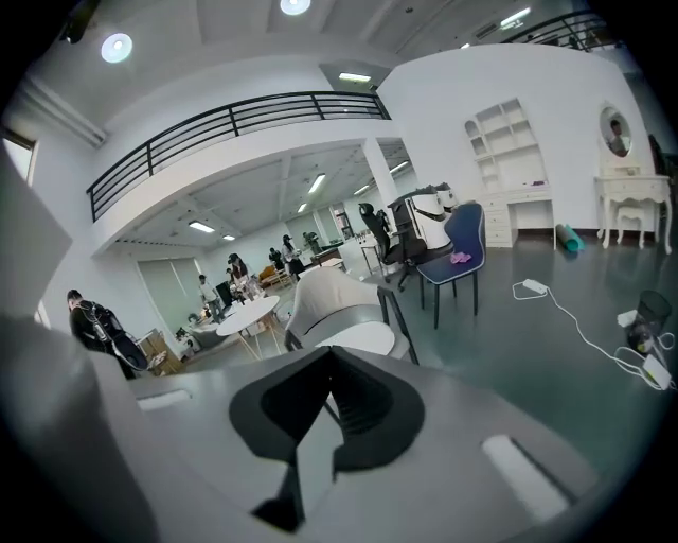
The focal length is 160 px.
### What is the depth value of the surface at [359, 293]?
A) 0.40 meters
B) 0.83 meters
B

### The surface at [452, 207] is how far from the camera?
A) 2.21 meters
B) 4.56 meters
C) 6.55 meters
D) 3.18 meters
A

### Is the surface at [466, 261] further away from the camera than the surface at [218, 179]?
A) Yes
B) No
B

### Relative to the camera, is the surface at [215, 153] nearer than the surface at [483, 308]?
A) No
B) Yes
A

